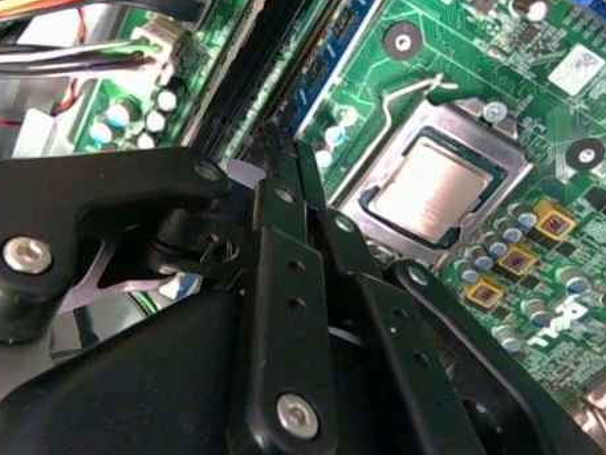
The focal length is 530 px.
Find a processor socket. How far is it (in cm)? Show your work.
Pixel: (435, 187)
Opposite edges: (406, 230), (454, 155)
Apparent span = √((454 − 406)² + (230 − 155)²) = 89 px
Actual span ≈ 3.2 cm
Depth = focal length × actual span ÷ apparent span = 530 × 3.2 ÷ 89 = 19.1 cm
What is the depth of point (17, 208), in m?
0.081
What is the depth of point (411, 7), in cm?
15.9
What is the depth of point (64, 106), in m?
0.195
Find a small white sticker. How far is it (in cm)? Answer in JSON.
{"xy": [582, 64], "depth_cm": 16.1}
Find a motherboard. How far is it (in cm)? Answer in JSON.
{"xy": [462, 48], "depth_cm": 16.3}
